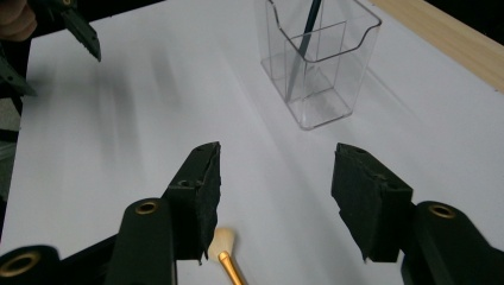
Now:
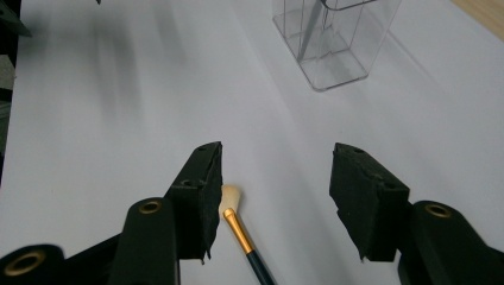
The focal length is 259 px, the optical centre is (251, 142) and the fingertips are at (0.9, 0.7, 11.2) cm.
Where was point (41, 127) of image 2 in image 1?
[43, 173]
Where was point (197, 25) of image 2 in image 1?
[191, 70]
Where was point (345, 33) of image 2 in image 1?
[328, 73]
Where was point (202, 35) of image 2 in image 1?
[196, 79]
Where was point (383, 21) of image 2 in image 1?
[361, 58]
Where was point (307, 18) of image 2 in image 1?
[291, 60]
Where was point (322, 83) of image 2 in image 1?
[310, 122]
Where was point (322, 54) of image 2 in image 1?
[307, 93]
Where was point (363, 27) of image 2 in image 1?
[344, 67]
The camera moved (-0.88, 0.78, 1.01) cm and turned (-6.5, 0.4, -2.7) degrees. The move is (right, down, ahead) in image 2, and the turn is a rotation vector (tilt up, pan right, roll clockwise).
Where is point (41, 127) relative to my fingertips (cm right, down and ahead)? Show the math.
In image 1: (43, 173)
Lens distortion: small
With the camera's turn undone = (43, 173) rotated by (6.5, -0.4, 2.7) degrees = (41, 134)
Shift in y = 134 − 127 = 7 px, too small to triangulate
Depth by eye ≈ 25.8 cm
Right of the camera ≈ -21.2 cm
Down from the camera ≈ -1.5 cm
From the fingertips = (right, down, depth) − fingertips = (-21.2, -1.5, 25.8) − (0.9, 0.7, 11.2) = (-22.1, -2.2, 14.6) cm
Is that point where the fingertips would close? no
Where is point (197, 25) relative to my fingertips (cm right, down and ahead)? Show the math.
In image 1: (191, 70)
Lens distortion: small
With the camera's turn undone = (191, 70) rotated by (6.5, -0.4, 2.7) degrees = (191, 34)
Shift in y = 34 − 25 = 9 px, too small to triangulate
Depth by eye ≈ 31.6 cm
Right of the camera = (x − centre x) × depth ÷ focal length = (197 − 251) × 31.6 ÷ 259 = -6.6 cm
Down from the camera = (y − centre y) × depth ÷ focal length = (25 − 142) × 31.6 ÷ 259 = -14.3 cm
From the fingertips = (right, down, depth) − fingertips = (-6.6, -14.3, 31.6) − (0.9, 0.7, 11.2) = (-7.5, -15.0, 20.4) cm
Is that point where the fingertips would close? no
